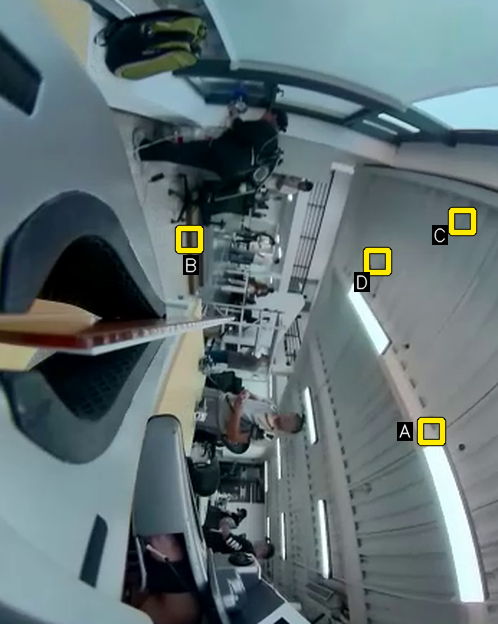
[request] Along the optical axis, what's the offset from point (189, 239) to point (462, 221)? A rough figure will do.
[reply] -1.9 metres
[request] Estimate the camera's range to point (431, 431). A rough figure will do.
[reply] 1.4 metres
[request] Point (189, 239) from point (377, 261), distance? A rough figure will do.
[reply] 2.8 metres
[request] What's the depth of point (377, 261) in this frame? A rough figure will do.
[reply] 2.7 metres
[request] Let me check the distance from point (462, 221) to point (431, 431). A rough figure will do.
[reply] 1.9 metres
